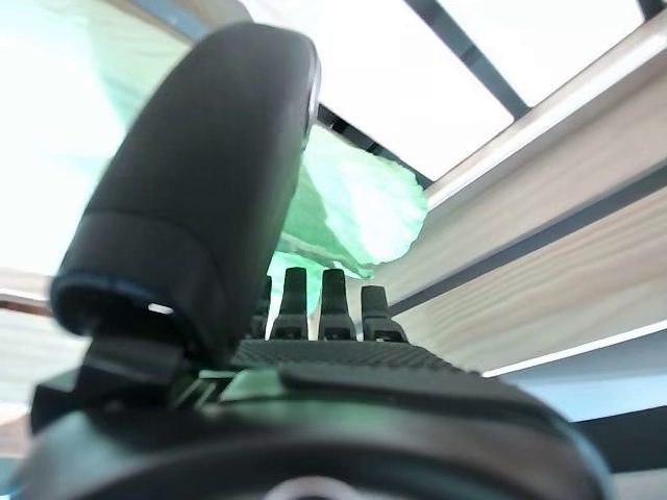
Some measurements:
how far away is the point at (599, 424) from the camera in this shot
(in mm)
~183 mm
does the point at (163, 397) sit closer to the lens than the point at (329, 103) does
Yes
What's the spatial distance between the point at (418, 329) and the point at (640, 330)? (in mm)
~128 mm
Depth reading at the point at (104, 314)? (in mm)
~56 mm
Tell me if the point at (598, 343) is farther away than the point at (418, 329).
No
Could you tell me how far apart the point at (599, 424) and the point at (598, 343) really are? (in mm)
~54 mm
What distance separates the point at (640, 330) from the camera? (in mm)
~160 mm
